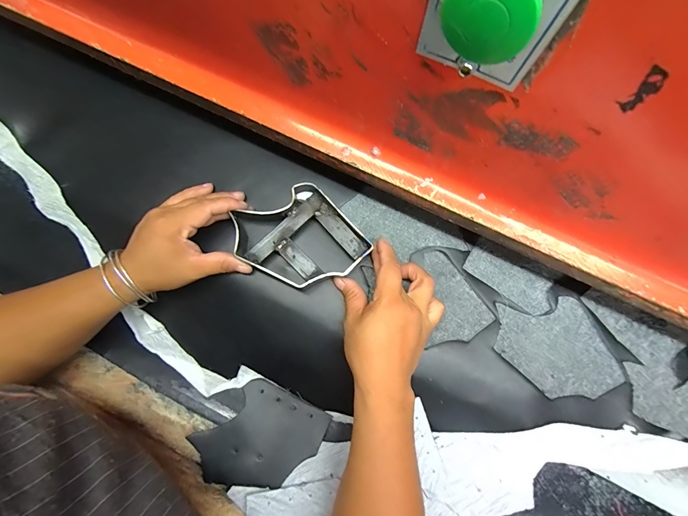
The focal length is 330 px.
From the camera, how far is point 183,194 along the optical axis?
0.36m

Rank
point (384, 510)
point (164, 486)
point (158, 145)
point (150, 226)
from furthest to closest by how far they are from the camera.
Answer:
point (158, 145) → point (150, 226) → point (384, 510) → point (164, 486)

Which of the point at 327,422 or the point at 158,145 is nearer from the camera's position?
the point at 327,422

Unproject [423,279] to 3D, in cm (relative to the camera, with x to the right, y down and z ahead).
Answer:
(7.9, 2.1, 32.5)

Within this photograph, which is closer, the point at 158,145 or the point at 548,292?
the point at 548,292

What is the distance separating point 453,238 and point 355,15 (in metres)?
0.25

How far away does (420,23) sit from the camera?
177mm

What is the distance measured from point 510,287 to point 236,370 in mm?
318

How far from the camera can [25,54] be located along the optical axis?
15.72 inches

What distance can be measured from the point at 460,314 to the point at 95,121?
47.8 centimetres

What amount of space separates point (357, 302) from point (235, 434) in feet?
0.63

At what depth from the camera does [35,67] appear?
0.40 metres

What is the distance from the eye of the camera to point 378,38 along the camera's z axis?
19.9 cm

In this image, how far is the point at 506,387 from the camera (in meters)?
0.34

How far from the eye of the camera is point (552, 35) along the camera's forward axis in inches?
5.93

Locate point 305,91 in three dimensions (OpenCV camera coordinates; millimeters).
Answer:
(-36, -154, 302)

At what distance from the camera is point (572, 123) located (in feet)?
0.62

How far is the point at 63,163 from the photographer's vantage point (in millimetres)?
379

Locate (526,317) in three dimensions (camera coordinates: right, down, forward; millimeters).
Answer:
(198, 64, 354)

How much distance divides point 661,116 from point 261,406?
0.39 m

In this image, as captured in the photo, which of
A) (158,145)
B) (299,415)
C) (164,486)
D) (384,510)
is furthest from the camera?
(158,145)

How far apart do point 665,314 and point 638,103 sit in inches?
9.28

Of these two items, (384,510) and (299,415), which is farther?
(299,415)
